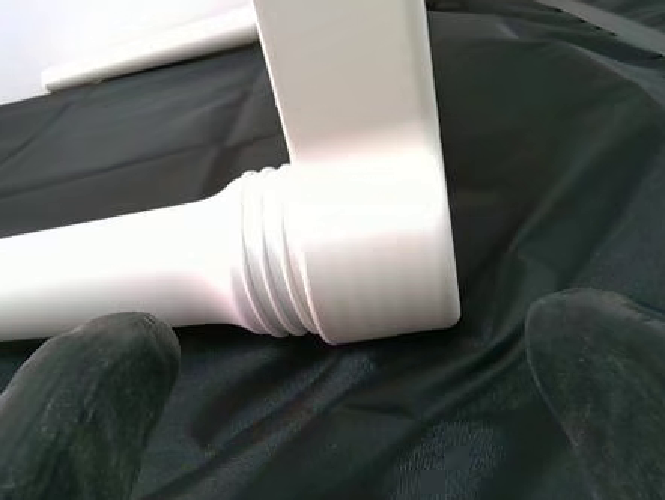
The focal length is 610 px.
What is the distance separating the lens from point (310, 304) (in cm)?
16.2

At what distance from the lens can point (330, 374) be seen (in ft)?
0.566

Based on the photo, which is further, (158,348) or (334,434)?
(334,434)

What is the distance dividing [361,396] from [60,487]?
0.110m

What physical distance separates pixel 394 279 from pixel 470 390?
3.5 cm

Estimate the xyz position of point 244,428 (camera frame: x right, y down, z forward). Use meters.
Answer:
(-0.024, 0.048, 0.162)

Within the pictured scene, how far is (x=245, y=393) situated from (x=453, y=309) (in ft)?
0.205

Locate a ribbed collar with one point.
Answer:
(273,255)

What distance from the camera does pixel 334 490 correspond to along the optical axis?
142mm

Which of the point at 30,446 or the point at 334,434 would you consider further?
the point at 334,434

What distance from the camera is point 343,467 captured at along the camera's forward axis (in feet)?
0.481

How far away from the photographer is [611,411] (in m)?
0.079

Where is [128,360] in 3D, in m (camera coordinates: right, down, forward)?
(-0.028, 0.015, 0.081)

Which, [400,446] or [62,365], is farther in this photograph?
[400,446]

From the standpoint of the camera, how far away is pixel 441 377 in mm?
164

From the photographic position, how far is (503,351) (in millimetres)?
167

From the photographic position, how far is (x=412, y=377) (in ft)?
0.544
